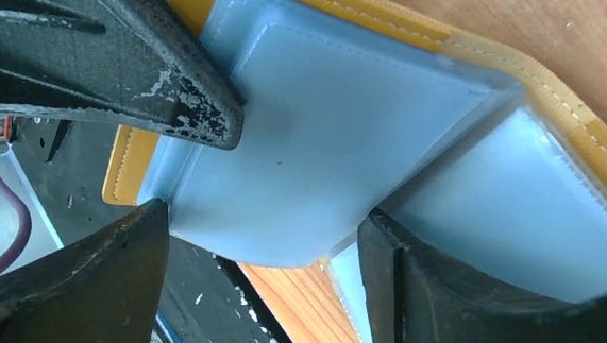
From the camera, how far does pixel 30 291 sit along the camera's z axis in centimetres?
7.4

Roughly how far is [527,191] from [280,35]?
67mm

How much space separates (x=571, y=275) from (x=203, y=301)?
0.554ft

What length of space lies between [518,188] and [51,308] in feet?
0.33

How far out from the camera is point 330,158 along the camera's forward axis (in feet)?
0.38

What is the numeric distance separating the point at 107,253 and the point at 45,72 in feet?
0.13

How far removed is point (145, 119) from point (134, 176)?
0.125ft

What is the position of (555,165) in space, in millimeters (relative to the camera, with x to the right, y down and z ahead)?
(56, -1, 103)

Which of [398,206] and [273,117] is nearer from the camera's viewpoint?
[273,117]

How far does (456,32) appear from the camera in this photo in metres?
0.10

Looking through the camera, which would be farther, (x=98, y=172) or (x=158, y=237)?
(x=98, y=172)

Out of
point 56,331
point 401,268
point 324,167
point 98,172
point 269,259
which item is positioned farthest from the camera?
point 98,172

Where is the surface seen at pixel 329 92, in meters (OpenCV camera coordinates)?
(0.005, -0.017, 0.099)

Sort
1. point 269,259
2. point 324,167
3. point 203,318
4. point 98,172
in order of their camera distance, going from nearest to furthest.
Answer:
point 324,167 → point 269,259 → point 203,318 → point 98,172

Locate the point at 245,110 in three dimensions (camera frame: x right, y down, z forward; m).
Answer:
(-0.013, -0.014, 0.101)

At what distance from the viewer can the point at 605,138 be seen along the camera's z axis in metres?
0.11

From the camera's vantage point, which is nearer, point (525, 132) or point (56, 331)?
point (56, 331)

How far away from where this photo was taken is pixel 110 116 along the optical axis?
0.10 meters

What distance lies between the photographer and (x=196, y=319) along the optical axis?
234 millimetres

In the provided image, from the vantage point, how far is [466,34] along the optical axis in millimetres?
104

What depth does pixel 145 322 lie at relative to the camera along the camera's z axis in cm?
12.2

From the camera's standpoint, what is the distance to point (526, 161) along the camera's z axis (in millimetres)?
107

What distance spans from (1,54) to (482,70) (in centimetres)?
10.4
